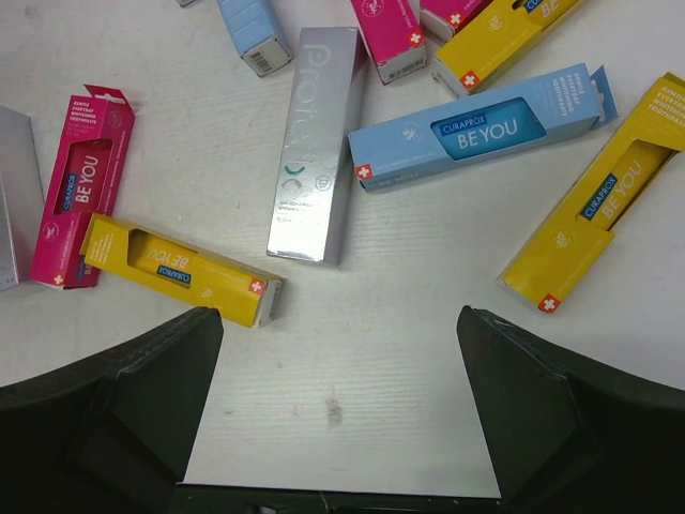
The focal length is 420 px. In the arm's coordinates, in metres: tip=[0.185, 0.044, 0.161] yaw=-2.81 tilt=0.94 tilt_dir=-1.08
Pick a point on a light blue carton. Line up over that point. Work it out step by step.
Light blue carton: pixel (552, 107)
Where the gripper would land: (383, 294)
Gap right in the picture ~ 0.112 m
Gap up in the picture ~ 0.119 m
Picture right, in the arm's axes = (cos(yaw), sin(yaw)) = (cos(-2.81), sin(-2.81)) = (-0.946, -0.326)
Picture up, in the arm's axes = (-sin(yaw), cos(yaw)) = (0.326, -0.946)
Move = gap right * picture right + gap up * picture up = 0.112 * (-0.946, -0.326) + 0.119 * (0.326, -0.946) = (-0.067, -0.149) m
Target = tip + move = (0.185, 0.044) + (-0.067, -0.149) = (0.118, -0.105) m
Distance to move = sqrt((-0.067)**2 + (-0.149)**2) = 0.163 m
Lined up before the move (within 0.02 m)? 0.163 >= 0.02, so no
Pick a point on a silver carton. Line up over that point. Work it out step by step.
Silver carton: pixel (315, 171)
Where the gripper would land: (383, 294)
Gap right in the picture ~ -0.043 m
Gap up in the picture ~ 0.085 m
Picture right, in the arm's axes = (cos(yaw), sin(yaw)) = (cos(-2.81), sin(-2.81)) = (-0.946, -0.326)
Picture up, in the arm's axes = (-sin(yaw), cos(yaw)) = (0.326, -0.946)
Move = gap right * picture right + gap up * picture up = -0.043 * (-0.946, -0.326) + 0.085 * (0.326, -0.946) = (0.068, -0.066) m
Target = tip + move = (0.185, 0.044) + (0.068, -0.066) = (0.253, -0.022) m
Distance to move = sqrt(0.068**2 + (-0.066)**2) = 0.095 m
Lined up before the move (within 0.02 m)? 0.095 >= 0.02, so no
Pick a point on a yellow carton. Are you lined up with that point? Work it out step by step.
Yellow carton: pixel (574, 235)
Where the gripper would land: (383, 294)
Gap right in the picture ~ 0.120 m
Gap up in the picture ~ 0.037 m
Picture right, in the arm's axes = (cos(yaw), sin(yaw)) = (cos(-2.81), sin(-2.81)) = (-0.946, -0.326)
Picture up, in the arm's axes = (-sin(yaw), cos(yaw)) = (0.326, -0.946)
Move = gap right * picture right + gap up * picture up = 0.120 * (-0.946, -0.326) + 0.037 * (0.326, -0.946) = (-0.101, -0.074) m
Target = tip + move = (0.185, 0.044) + (-0.101, -0.074) = (0.084, -0.030) m
Distance to move = sqrt((-0.101)**2 + (-0.074)**2) = 0.125 m
Lined up (within 0.02 m)? 0.125 >= 0.02, so no
